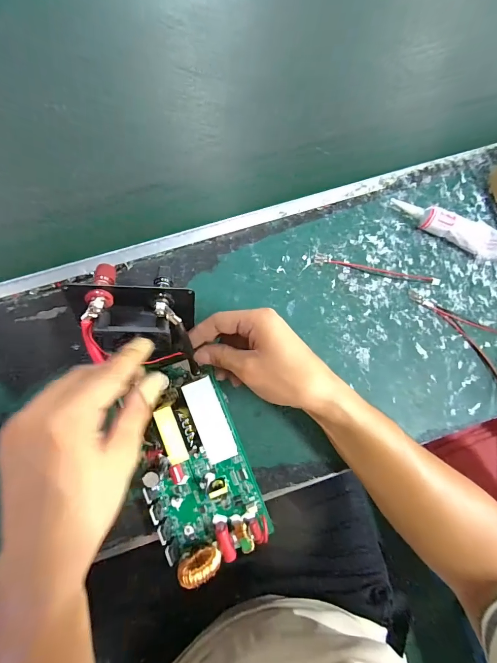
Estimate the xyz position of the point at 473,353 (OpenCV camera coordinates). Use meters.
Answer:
(0.239, 0.023, 0.349)

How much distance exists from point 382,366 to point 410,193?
0.654 ft

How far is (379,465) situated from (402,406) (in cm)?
9.2

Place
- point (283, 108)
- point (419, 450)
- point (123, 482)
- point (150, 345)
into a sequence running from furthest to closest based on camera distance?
1. point (283, 108)
2. point (419, 450)
3. point (150, 345)
4. point (123, 482)

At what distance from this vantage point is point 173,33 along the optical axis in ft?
3.095

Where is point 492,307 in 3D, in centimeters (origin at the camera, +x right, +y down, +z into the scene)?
(26.6, -2.6, 35.9)

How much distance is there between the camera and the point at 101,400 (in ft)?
0.670

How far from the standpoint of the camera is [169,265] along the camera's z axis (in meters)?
0.346

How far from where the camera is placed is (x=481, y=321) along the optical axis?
0.356 metres

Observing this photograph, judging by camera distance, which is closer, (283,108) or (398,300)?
(398,300)

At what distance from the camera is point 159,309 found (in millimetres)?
257

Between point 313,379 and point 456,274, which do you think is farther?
point 456,274

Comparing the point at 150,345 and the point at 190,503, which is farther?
the point at 190,503

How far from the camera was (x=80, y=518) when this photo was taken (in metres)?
0.181

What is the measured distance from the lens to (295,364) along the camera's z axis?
10.10 inches

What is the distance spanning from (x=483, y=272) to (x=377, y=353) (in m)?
0.154

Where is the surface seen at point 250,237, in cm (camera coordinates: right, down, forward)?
(0.2, -10.1, 35.5)

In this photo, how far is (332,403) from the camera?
0.258m

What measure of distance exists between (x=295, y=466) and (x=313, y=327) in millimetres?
141

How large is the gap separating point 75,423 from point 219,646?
14.47 inches

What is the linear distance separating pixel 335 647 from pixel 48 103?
115.4cm

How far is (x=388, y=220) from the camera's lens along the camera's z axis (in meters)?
0.365

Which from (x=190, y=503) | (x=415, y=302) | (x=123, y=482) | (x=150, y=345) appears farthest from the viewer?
(x=415, y=302)
